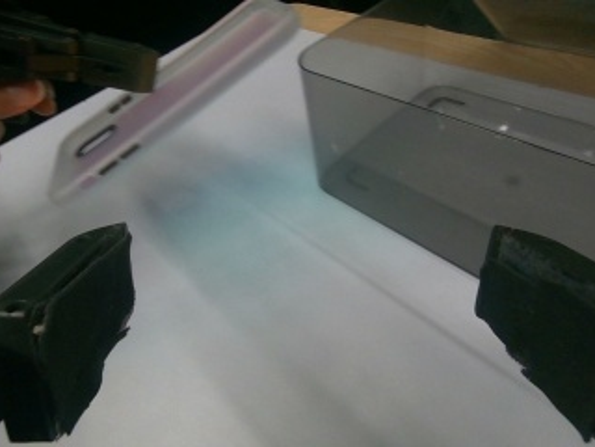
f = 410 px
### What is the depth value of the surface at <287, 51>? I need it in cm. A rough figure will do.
47

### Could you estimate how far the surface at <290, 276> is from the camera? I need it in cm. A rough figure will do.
26

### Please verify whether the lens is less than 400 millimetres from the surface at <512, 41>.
yes

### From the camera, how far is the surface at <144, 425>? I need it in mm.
206

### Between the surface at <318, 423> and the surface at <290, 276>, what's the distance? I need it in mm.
88

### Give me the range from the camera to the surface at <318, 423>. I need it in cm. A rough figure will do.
20

